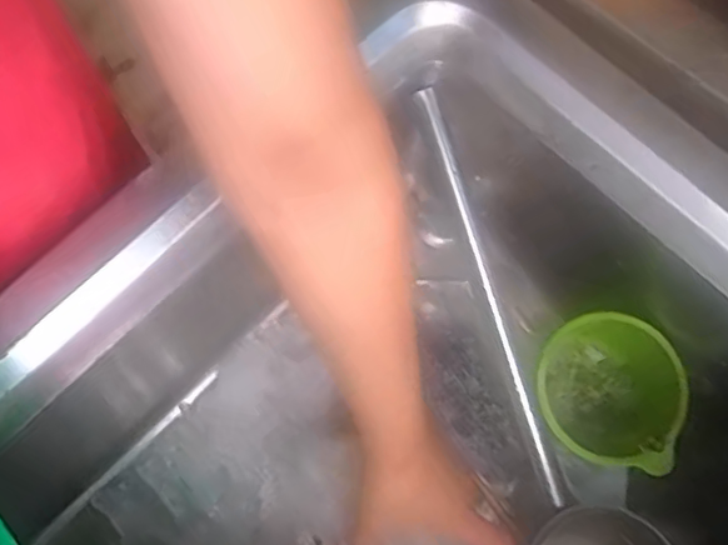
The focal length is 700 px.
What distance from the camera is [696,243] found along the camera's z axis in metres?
0.456

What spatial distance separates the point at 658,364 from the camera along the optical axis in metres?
0.548

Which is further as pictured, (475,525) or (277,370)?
(277,370)

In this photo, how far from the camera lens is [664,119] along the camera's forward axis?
0.472 m

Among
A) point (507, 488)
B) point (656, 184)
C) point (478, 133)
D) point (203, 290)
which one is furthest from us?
point (203, 290)

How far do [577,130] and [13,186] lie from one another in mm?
349

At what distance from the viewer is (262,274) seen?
0.635m

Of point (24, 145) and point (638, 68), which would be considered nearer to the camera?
point (24, 145)

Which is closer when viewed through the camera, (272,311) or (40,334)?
(40,334)

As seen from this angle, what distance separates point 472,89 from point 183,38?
295mm

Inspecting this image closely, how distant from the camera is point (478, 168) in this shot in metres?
0.560

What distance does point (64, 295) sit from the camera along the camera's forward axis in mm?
429

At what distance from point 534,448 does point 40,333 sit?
35.5 cm

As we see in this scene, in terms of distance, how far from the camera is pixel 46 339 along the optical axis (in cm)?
42.4

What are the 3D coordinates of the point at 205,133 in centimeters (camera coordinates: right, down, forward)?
(-6.3, -5.6, 28.1)

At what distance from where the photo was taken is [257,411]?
0.609m

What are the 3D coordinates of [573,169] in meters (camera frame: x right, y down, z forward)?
(0.141, -0.070, 0.476)

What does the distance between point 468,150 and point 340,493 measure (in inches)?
10.98

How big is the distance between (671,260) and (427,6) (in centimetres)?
23.7

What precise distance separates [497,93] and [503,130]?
28mm

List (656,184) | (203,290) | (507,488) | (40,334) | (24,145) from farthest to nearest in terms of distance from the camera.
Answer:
(203,290)
(507,488)
(656,184)
(40,334)
(24,145)

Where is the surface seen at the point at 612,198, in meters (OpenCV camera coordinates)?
(0.165, -0.049, 0.467)

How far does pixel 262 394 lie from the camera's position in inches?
24.12
